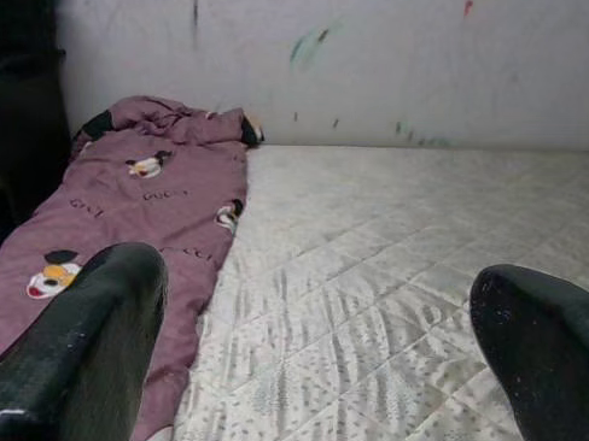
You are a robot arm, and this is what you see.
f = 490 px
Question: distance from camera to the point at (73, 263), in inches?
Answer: Approx. 33.1 inches.

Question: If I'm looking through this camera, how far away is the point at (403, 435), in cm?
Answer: Approx. 54.6 centimetres.

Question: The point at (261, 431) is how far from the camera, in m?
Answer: Approx. 0.549 metres.

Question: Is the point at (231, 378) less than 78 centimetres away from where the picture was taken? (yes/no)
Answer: Yes.

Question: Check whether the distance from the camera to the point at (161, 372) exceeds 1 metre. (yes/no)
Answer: No.

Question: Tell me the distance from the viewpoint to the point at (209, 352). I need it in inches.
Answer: Approx. 26.1 inches.

